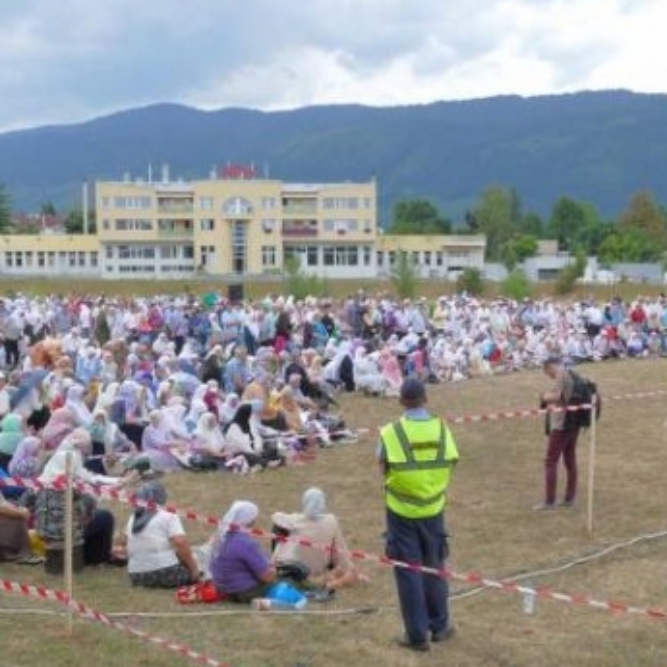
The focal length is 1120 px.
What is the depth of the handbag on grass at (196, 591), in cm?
769.1
